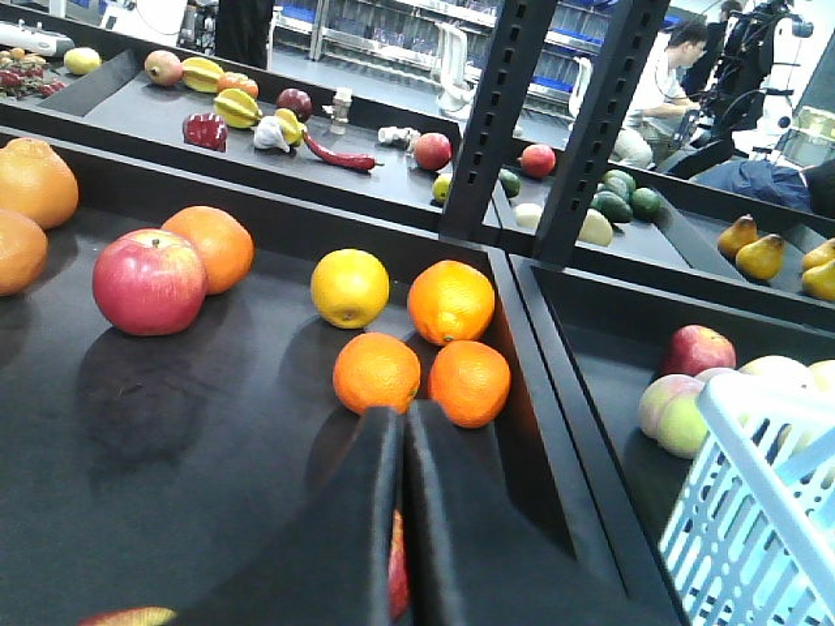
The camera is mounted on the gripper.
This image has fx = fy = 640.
For the TCP to aim directly at the basket at (746, 551), the required in-plane correction is 200 millimeters right and 205 millimeters down.
In the gripper's forward direction, the gap from the tips to the basket at (746, 551) measures 184 millimeters.
